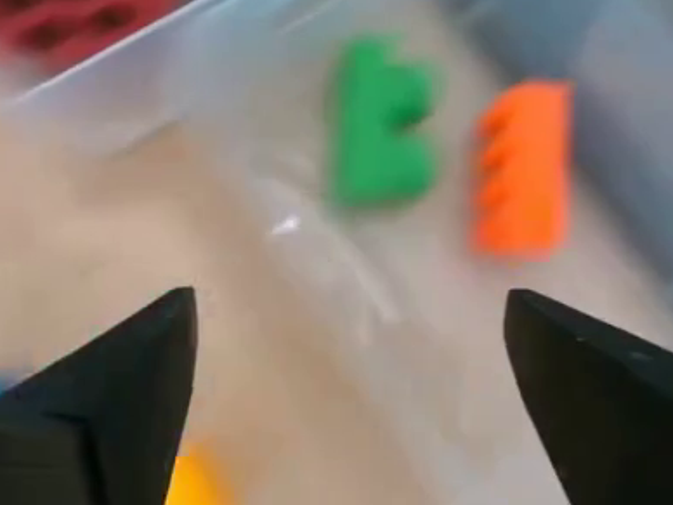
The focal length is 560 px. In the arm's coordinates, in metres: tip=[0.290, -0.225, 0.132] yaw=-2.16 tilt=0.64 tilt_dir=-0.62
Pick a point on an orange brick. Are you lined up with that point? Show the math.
Orange brick: pixel (524, 167)
Going straight down, the gripper lands at: (320, 347)
Offset right in the image ≈ 0.084 m
Offset up in the image ≈ 0.073 m
Image right, in the arm's axes = (cos(yaw), sin(yaw)) = (cos(-2.16), sin(-2.16)) = (-0.556, -0.831)
Image up, in the arm's axes = (-sin(yaw), cos(yaw)) = (0.831, -0.556)
Move = offset right * image right + offset up * image up = 0.084 * (-0.556, -0.831) + 0.073 * (0.831, -0.556) = (0.014, -0.110) m
New position = tip + move = (0.290, -0.225) + (0.014, -0.110) = (0.304, -0.335) m
Length of the move = sqrt(0.014^2 + (-0.110)^2) = 0.111 m
Lined up (within 0.02 m)? 0.111 >= 0.02, so no
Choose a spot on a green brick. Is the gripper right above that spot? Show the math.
Green brick: pixel (382, 122)
Going straight down, the gripper lands at: (320, 347)
Offset right in the image ≈ 0.025 m
Offset up in the image ≈ 0.091 m
Image right, in the arm's axes = (cos(yaw), sin(yaw)) = (cos(-2.16), sin(-2.16)) = (-0.556, -0.831)
Image up, in the arm's axes = (-sin(yaw), cos(yaw)) = (0.831, -0.556)
Move = offset right * image right + offset up * image up = 0.025 * (-0.556, -0.831) + 0.091 * (0.831, -0.556) = (0.062, -0.071) m
New position = tip + move = (0.290, -0.225) + (0.062, -0.071) = (0.352, -0.296) m
Length of the move = sqrt(0.062^2 + (-0.071)^2) = 0.094 m
Lined up (within 0.02 m)? 0.094 >= 0.02, so no
